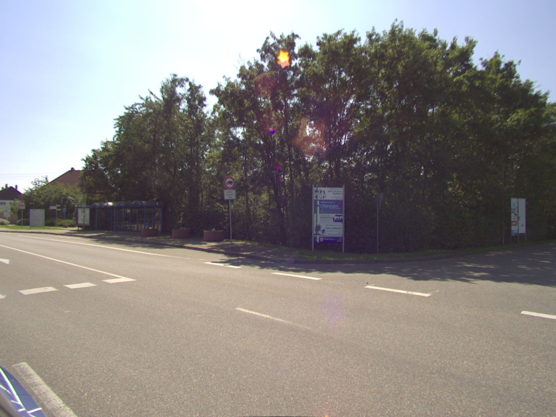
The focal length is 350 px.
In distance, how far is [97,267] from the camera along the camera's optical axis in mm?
10500

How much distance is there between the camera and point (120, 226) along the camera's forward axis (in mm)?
36814

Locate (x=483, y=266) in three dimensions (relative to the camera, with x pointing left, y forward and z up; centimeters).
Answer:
(-701, 1177, -191)

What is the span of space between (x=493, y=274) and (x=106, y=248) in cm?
1657

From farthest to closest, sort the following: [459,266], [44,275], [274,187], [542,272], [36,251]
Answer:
[274,187] > [36,251] > [459,266] > [542,272] > [44,275]

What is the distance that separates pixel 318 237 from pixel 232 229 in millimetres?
12242

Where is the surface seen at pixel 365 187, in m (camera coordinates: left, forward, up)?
(-3.94, 15.54, 0.90)

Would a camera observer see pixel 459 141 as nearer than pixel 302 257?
No

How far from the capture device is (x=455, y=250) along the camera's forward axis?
17.3 m

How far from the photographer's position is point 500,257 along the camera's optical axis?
14842 mm

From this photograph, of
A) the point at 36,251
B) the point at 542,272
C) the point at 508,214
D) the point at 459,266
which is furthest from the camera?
the point at 508,214

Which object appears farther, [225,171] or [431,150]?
[225,171]

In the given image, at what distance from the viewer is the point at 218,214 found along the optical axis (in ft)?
75.6

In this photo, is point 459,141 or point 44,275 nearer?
point 44,275

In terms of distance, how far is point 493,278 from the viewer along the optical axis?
29.6 feet

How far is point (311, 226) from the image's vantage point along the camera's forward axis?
14.8m

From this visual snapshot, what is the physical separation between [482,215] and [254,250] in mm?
14723

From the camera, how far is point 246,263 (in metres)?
11.9

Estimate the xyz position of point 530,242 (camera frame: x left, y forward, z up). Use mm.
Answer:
(-18658, 25481, -2463)

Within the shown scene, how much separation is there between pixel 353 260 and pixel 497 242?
15480 mm

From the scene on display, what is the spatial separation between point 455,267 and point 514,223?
16.1 metres

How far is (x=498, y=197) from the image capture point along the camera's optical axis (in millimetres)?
20852

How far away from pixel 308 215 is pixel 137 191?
1903 centimetres
